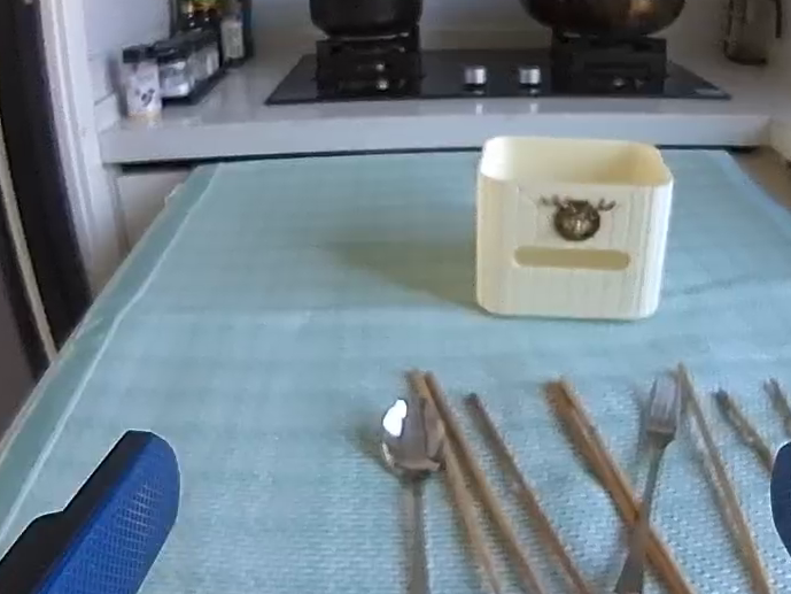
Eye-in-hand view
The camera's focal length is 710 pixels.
**Which half of the photo could be discarded by mistake without losing the fork seen at (664, 398), right or left?**
left

**Cutting the print down the middle and keeping only the left piece, would you still have most of the cream utensil holder seen at (568, 216)?**
no

**Using pixel coordinates with the origin at the top-left corner, does the fork seen at (664, 398) have a smaller x value than the spoon seen at (409, 429)?**
no

